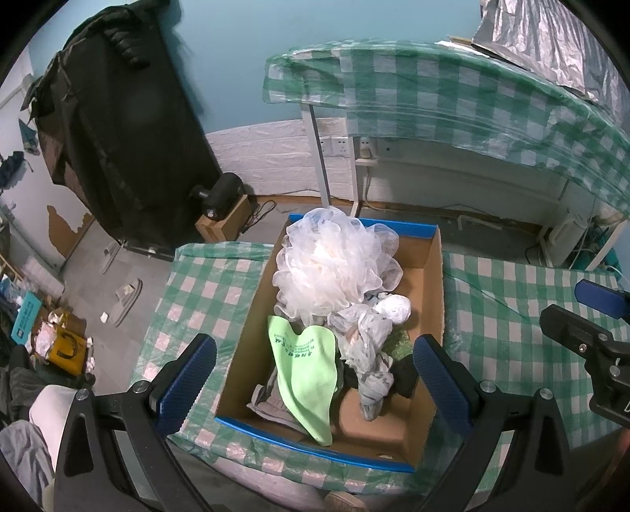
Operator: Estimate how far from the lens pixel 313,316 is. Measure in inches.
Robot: 12.1 in
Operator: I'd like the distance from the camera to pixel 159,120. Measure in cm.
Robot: 65.6 cm
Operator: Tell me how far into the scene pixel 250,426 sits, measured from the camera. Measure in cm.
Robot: 22.3 cm
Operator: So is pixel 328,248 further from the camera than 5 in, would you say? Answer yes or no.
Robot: yes
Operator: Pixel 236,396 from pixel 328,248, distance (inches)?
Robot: 8.5 in
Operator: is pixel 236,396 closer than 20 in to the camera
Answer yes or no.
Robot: yes
